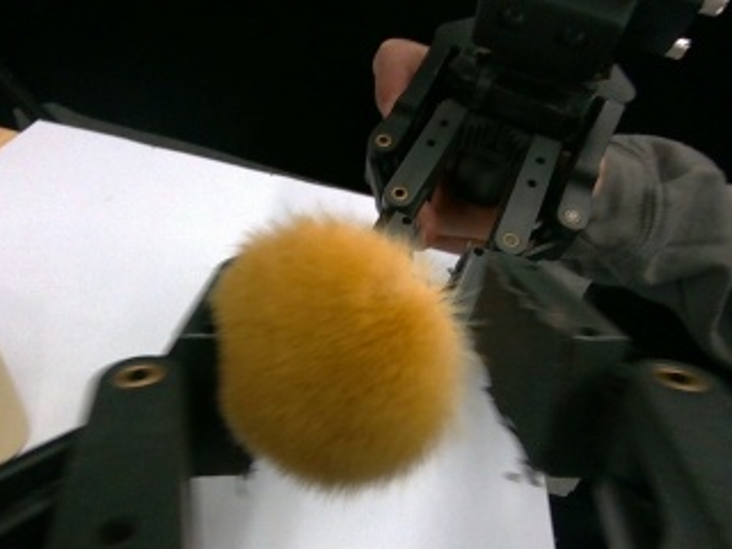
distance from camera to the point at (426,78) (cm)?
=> about 18.3 cm
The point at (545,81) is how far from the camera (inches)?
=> about 7.1 in
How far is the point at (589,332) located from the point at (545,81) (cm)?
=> about 13.2 cm
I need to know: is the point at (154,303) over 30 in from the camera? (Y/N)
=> N
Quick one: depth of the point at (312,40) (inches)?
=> about 34.8 in
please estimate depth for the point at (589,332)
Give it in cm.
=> about 7.7 cm
